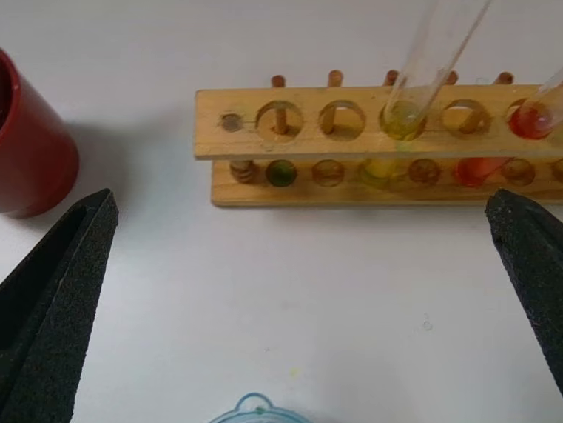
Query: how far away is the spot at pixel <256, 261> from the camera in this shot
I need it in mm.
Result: 304 mm.
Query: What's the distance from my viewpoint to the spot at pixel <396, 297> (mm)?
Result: 296 mm.
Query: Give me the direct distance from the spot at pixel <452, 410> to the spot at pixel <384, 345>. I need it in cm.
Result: 5.1 cm.
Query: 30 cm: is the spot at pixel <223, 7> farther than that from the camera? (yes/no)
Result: Yes.
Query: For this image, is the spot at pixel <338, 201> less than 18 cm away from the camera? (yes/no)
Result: No.
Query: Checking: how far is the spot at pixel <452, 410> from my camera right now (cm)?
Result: 27.5 cm.
